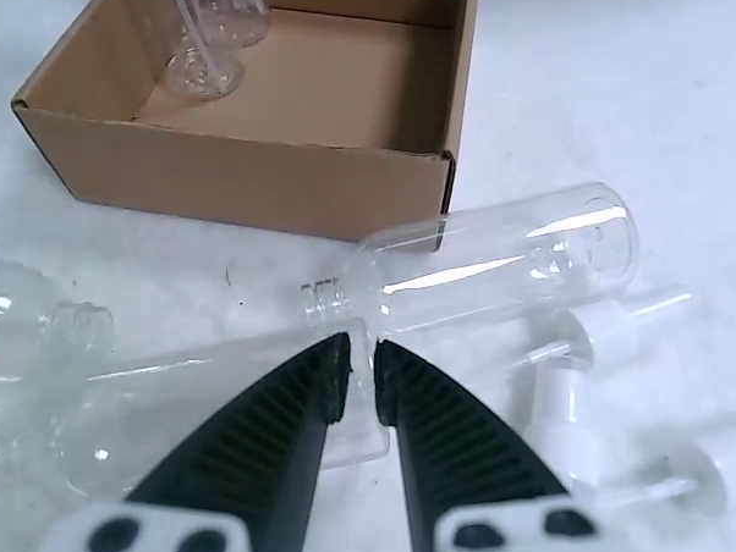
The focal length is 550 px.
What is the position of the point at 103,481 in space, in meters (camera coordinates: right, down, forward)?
(-0.077, 0.060, 0.164)

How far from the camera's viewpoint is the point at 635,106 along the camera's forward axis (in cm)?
26.6

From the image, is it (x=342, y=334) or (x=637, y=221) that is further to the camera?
(x=637, y=221)

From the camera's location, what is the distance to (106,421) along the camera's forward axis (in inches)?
6.95

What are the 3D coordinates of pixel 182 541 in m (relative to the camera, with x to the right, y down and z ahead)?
(-0.024, 0.034, 0.072)

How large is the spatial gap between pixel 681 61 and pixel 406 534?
273 millimetres

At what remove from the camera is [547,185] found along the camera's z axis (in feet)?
0.781

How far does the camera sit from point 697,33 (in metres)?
0.300

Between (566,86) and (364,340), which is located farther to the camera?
(566,86)

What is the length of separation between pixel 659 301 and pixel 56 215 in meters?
0.233

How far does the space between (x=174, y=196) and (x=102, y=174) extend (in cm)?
2.7

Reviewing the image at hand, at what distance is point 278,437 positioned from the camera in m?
0.101

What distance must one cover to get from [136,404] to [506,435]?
0.427ft

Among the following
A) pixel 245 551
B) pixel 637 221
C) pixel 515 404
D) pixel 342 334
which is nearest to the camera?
pixel 245 551

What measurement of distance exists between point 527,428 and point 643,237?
0.329ft

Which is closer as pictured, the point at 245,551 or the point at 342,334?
the point at 245,551

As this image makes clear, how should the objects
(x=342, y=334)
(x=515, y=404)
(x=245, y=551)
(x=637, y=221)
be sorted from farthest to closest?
(x=637, y=221) → (x=515, y=404) → (x=342, y=334) → (x=245, y=551)

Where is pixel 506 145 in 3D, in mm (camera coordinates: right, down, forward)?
(64, -60, 251)

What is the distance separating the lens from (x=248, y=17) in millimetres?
285

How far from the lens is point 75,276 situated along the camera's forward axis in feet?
0.689

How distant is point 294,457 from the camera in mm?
97

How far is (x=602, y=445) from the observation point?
0.577ft

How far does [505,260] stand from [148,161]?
13.6 cm
